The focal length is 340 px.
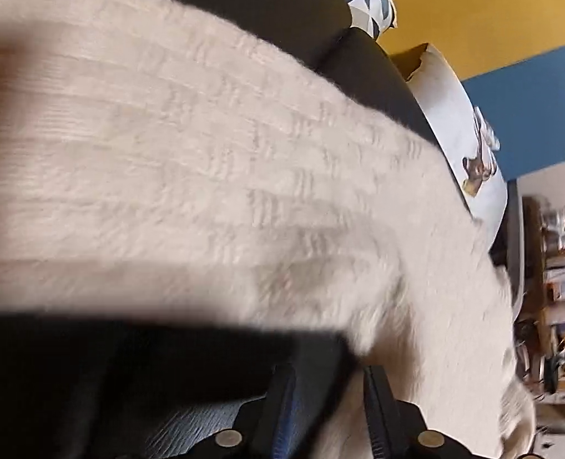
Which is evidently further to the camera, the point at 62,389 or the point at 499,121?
the point at 499,121

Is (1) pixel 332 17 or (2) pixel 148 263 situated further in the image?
(1) pixel 332 17

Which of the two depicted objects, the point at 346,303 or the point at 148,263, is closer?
the point at 148,263

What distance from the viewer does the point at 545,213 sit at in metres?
1.129

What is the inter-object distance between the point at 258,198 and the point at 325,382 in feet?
0.244

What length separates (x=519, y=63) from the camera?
0.630m

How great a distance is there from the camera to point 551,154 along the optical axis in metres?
0.769

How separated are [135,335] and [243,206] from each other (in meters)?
0.052

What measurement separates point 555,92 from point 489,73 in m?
0.208

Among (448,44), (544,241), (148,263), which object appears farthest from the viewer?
(544,241)

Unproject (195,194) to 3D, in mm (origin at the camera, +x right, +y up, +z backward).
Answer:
(-26, 11, -99)

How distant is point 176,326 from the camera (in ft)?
0.302

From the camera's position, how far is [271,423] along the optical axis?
0.249ft

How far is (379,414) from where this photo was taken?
0.082 metres

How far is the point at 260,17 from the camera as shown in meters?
0.170

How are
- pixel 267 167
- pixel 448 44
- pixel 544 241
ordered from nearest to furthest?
pixel 267 167
pixel 448 44
pixel 544 241

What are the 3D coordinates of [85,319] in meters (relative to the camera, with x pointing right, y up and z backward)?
(-0.051, -0.021, -0.075)

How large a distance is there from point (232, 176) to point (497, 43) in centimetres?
85.0

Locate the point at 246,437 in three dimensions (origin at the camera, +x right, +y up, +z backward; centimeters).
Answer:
(-1.0, -5.0, -7.2)

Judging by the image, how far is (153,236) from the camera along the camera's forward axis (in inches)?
3.49

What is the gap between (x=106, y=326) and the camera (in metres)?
0.079

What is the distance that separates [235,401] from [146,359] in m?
0.032
